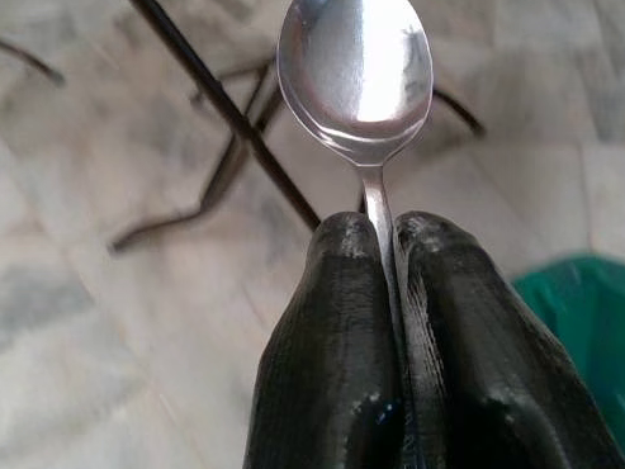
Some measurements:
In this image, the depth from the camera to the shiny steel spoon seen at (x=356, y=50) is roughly 119 millimetres.
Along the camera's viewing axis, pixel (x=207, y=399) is 777 millimetres out.
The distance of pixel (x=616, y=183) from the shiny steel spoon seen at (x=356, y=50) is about 1042 millimetres.
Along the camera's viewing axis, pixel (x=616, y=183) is 978 millimetres out.
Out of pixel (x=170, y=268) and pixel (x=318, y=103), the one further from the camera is pixel (x=170, y=268).
